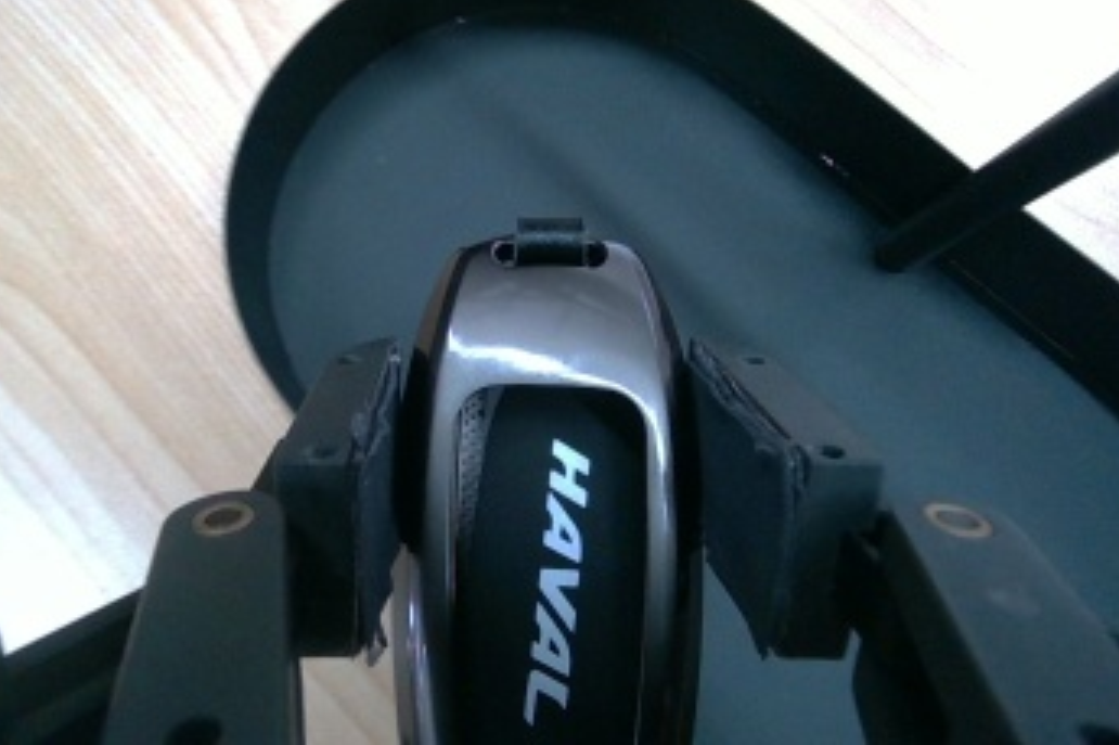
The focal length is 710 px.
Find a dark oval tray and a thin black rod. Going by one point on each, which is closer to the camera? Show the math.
Dark oval tray: pixel (333, 161), depth ~ 20.6 cm
Thin black rod: pixel (1029, 151), depth ~ 13.5 cm
Compare the depths: 13.5 < 20.6
Answer: thin black rod
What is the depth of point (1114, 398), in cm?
17.9
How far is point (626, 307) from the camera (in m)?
0.092
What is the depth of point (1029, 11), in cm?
20.7
